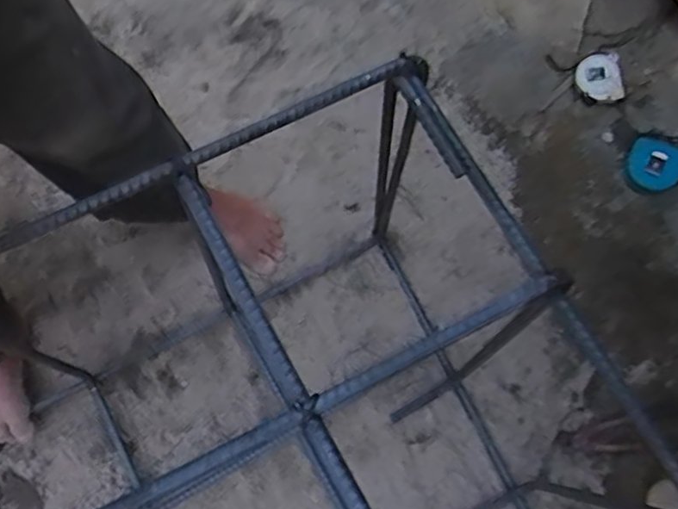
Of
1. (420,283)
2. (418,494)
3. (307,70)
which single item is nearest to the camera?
(418,494)

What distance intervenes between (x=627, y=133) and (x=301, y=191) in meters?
0.489

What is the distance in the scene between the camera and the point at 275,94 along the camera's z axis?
1056 mm

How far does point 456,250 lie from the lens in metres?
0.961

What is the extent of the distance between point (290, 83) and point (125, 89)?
17.58 inches

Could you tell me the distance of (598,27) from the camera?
98.9cm

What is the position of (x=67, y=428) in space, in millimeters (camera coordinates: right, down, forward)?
(-388, 249, 905)

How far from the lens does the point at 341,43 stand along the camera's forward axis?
1.089 m

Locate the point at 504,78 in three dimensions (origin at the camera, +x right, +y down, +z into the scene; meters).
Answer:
(0.262, -0.279, 1.007)

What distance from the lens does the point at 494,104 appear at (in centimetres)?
101.1

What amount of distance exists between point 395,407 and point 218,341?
0.278 meters

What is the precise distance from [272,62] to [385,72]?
1.886ft

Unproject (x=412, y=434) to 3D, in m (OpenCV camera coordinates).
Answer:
(0.103, 0.253, 0.900)

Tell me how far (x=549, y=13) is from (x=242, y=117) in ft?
1.645

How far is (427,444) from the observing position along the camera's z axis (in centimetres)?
89.1

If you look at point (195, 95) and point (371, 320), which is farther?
point (195, 95)

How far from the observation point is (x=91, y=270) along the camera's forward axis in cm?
98.4

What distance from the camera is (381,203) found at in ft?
2.864

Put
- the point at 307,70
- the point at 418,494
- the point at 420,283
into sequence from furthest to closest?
the point at 307,70, the point at 420,283, the point at 418,494

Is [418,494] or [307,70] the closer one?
[418,494]

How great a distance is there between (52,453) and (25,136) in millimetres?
531

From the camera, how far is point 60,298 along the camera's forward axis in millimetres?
969

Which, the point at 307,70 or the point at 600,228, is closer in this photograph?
the point at 600,228
